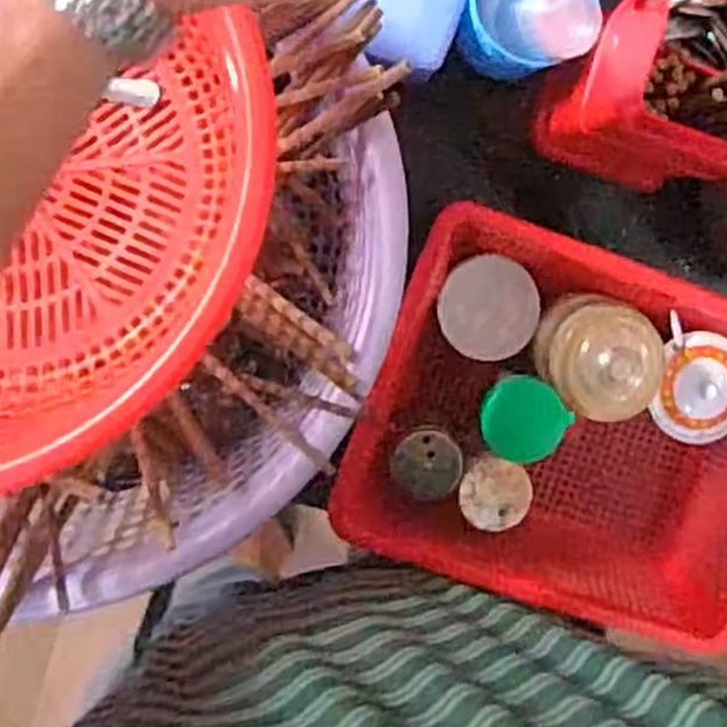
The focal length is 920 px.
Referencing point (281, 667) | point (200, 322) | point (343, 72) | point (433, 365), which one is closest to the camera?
point (281, 667)

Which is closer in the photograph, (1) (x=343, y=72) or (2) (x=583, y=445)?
(1) (x=343, y=72)

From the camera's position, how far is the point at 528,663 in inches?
14.77

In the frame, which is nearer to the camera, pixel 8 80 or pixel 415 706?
pixel 8 80

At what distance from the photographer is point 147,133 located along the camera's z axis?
0.582 meters

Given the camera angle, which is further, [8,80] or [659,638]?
[659,638]

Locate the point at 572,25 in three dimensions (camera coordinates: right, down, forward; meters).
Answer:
(0.135, -0.220, 0.567)

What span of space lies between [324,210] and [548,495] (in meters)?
0.280

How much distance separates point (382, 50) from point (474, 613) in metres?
0.359

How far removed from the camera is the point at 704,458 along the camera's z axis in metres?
0.712

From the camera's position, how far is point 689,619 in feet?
2.164

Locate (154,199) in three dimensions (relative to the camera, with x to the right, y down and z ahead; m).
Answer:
(-0.126, -0.103, 0.585)

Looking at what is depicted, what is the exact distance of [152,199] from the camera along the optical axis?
58.5cm

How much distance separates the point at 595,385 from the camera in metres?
0.620

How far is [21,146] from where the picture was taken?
317 mm

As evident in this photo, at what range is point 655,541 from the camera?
72.3 centimetres

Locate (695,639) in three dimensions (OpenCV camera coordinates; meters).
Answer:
(0.232, 0.190, 0.648)

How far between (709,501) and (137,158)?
488 mm

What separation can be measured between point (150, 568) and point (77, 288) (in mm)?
174

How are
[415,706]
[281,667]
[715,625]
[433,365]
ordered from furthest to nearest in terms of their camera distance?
[433,365] > [715,625] > [281,667] > [415,706]

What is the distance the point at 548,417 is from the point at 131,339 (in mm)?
268

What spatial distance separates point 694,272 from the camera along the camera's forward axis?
714 millimetres

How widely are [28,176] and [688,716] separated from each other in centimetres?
28.5
